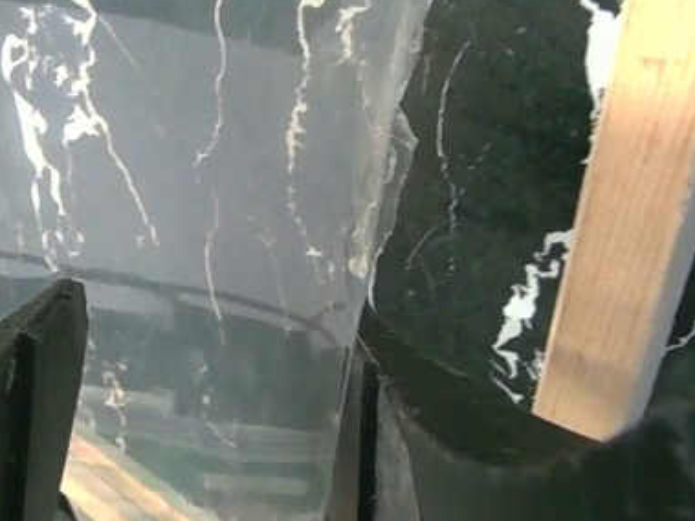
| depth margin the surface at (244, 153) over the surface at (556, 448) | 13.2 cm. |
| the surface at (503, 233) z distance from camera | 17.5 cm. |
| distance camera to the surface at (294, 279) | 21.8 cm. |
